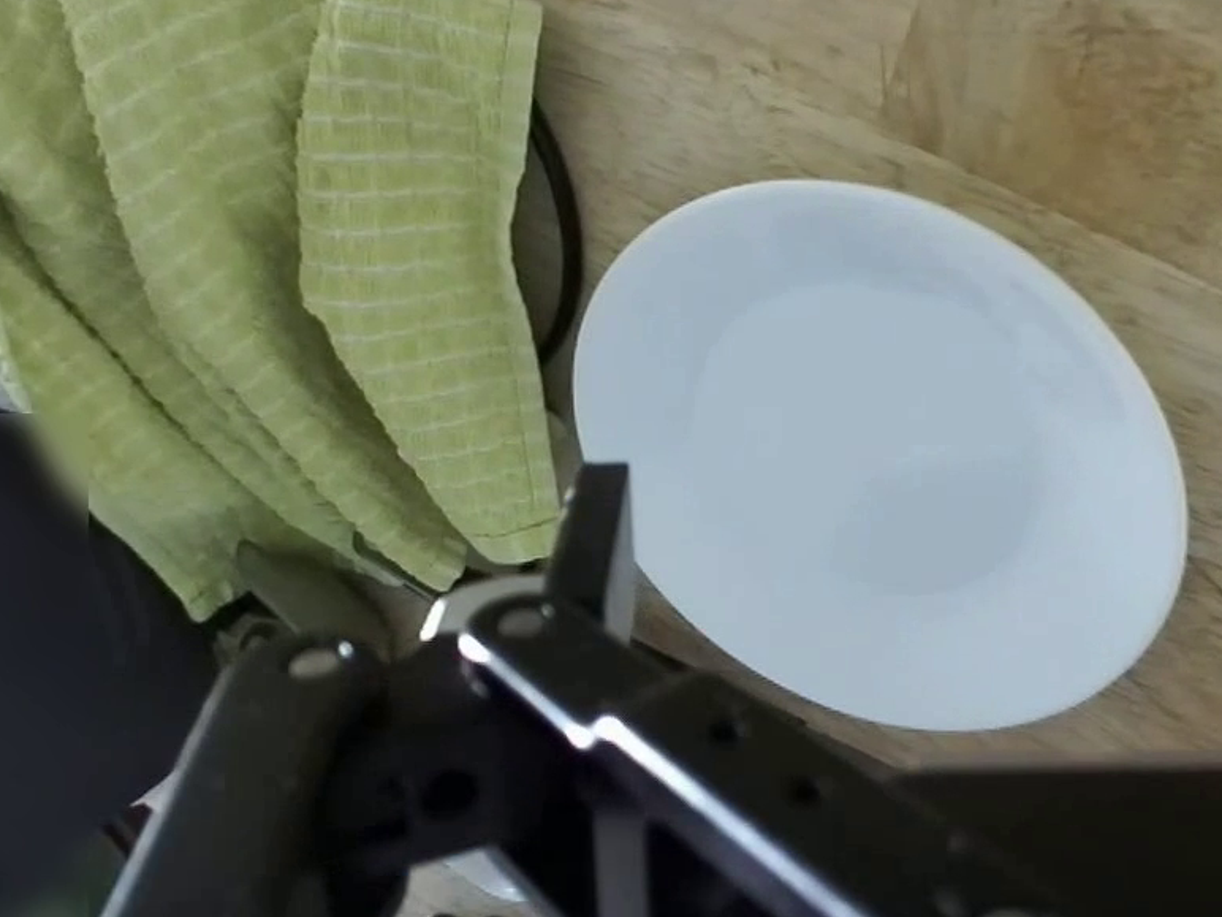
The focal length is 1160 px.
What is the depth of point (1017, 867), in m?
0.08
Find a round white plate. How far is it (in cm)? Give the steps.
Location: (877, 420)
Edge pixels: (593, 296), (1167, 615)
Apparent size = √((1167 − 593)² + (615 − 296)²) = 657 px
True size ≈ 17.1 cm
Distance = focal length × true size ÷ apparent size = 1160 × 17.1 ÷ 657 = 30.2 cm
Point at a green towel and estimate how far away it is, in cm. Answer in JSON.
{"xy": [418, 247], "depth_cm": 32.9}
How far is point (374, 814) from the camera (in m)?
0.11
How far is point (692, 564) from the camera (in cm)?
36.2
